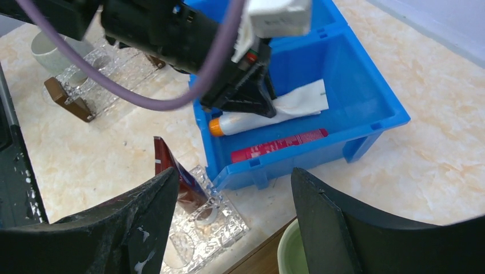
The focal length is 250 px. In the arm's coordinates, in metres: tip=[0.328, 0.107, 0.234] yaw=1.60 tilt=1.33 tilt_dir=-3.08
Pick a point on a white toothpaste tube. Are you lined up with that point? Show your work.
White toothpaste tube: at (303, 102)
Spot straight below the gripper: (259, 223)
Error right in the picture ≈ 0.066 m
Error up in the picture ≈ 0.131 m
Picture right, in the arm's axes = (cos(yaw), sin(yaw)) = (cos(1.60), sin(1.60)) = (-0.029, 1.000)
Picture up, in the arm's axes = (-sin(yaw), cos(yaw)) = (-1.000, -0.029)
Move = error right × picture right + error up × picture up = 0.066 × (-0.029, 1.000) + 0.131 × (-1.000, -0.029) = (-0.133, 0.062) m
Target = tip + move = (0.328, 0.107) + (-0.133, 0.062) = (0.195, 0.169) m
Distance to move = √((-0.133)² + 0.062²) = 0.147 m
Lined up (within 0.02 m)? 0.147 ≥ 0.02, so no
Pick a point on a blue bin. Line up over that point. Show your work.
Blue bin: at (327, 56)
Spot straight below the gripper: (259, 223)
Error right in the picture ≈ 0.109 m
Error up in the picture ≈ 0.214 m
Picture right, in the arm's axes = (cos(yaw), sin(yaw)) = (cos(1.60), sin(1.60)) = (-0.029, 1.000)
Picture up, in the arm's axes = (-sin(yaw), cos(yaw)) = (-1.000, -0.029)
Move = error right × picture right + error up × picture up = 0.109 × (-0.029, 1.000) + 0.214 × (-1.000, -0.029) = (-0.217, 0.103) m
Target = tip + move = (0.328, 0.107) + (-0.217, 0.103) = (0.111, 0.210) m
Distance to move = √((-0.217)² + 0.103²) = 0.240 m
Lined up already (within 0.02 m)? 0.240 ≥ 0.02, so no
